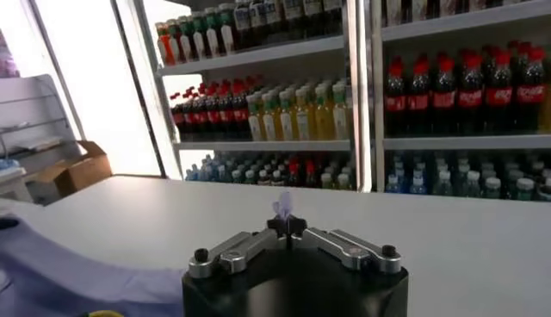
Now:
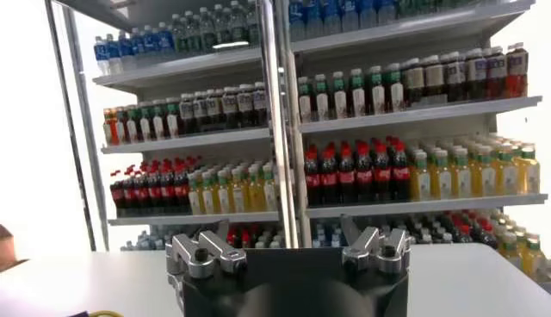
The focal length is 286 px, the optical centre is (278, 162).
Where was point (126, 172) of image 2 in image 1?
[184, 95]
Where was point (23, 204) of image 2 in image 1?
[109, 126]
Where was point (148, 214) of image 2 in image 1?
[209, 139]
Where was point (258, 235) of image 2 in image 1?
[324, 166]
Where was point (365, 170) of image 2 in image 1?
[473, 90]
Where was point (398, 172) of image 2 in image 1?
[525, 92]
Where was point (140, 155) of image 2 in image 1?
[199, 76]
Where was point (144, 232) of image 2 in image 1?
[208, 155]
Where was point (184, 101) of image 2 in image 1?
[239, 6]
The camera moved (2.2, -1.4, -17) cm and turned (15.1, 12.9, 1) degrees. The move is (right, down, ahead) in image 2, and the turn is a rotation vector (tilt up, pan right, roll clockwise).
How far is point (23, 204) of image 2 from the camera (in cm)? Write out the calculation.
In image 1: (109, 126)
Lens distortion: small
Without the rotation = (109, 126) rotated by (-15.1, -12.9, -1) degrees = (6, 207)
Parallax in x = 6 − 23 = -17 px
Pixels from centre = 6 − 278 = -272 px
Depth = (focal length × move right − pixels from centre × move ahead) ÷ parallax = (286 × 2.2 − (-272) × (-17)) ÷ (-17) = (629.2 − 4624) ÷ (-17) = -3994.8 ÷ (-17) = 235.0 cm
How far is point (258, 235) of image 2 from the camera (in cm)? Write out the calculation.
In image 1: (324, 166)
Lens distortion: small
Without the rotation = (324, 166) rotated by (-15.1, -12.9, -1) degrees = (260, 243)
Parallax in y = 243 − 235 = 8 px, too small to triangulate
Depth ≈ 136.6 cm
